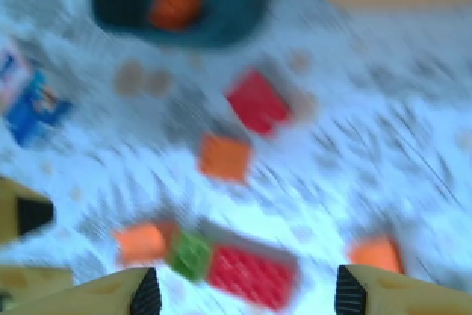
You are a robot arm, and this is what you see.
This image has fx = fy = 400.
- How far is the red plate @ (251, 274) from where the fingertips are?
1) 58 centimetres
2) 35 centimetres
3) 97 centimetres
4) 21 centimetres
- 4) 21 centimetres
